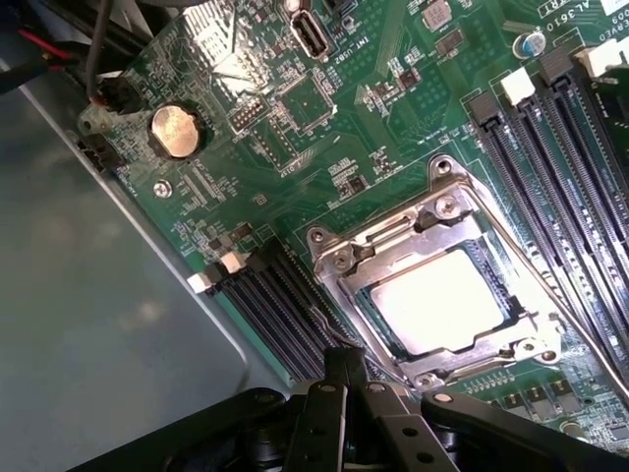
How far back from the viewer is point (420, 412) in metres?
0.098

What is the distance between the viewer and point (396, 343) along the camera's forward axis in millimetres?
172

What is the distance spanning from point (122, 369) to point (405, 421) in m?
0.102

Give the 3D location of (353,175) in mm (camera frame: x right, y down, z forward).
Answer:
(15, -25, 149)

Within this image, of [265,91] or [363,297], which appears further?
[363,297]

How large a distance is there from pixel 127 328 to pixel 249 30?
117 millimetres

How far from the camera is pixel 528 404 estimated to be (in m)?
0.174

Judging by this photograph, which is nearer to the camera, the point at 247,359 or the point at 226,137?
the point at 226,137

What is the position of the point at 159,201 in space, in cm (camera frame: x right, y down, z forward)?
(-6.9, -1.8, 17.2)

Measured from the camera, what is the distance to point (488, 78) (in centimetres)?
12.6

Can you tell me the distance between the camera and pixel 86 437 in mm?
117

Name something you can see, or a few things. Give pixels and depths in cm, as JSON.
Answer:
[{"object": "cpu", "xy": [442, 300], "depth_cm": 15.4}, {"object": "green motherboard", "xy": [296, 98], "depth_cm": 14.1}, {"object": "coin battery", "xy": [175, 131], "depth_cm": 15.1}]

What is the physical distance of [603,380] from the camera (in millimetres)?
163

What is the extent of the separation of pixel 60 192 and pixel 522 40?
17.1 cm

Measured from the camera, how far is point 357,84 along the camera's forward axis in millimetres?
135

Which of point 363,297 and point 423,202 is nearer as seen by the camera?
point 423,202

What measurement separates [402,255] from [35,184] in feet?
0.457

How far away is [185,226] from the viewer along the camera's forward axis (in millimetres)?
174
